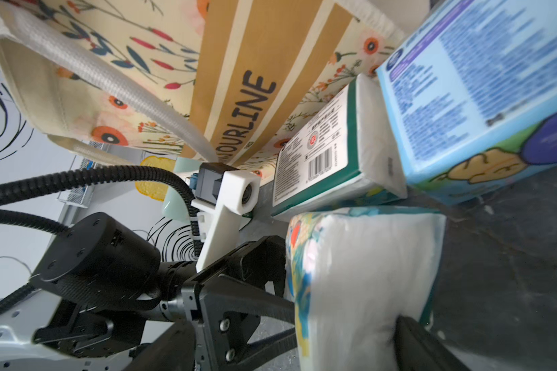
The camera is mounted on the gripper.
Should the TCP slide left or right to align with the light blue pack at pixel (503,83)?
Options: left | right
right
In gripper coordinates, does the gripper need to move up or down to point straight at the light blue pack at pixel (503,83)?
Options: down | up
up
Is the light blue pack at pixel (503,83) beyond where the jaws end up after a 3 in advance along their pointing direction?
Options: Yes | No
No
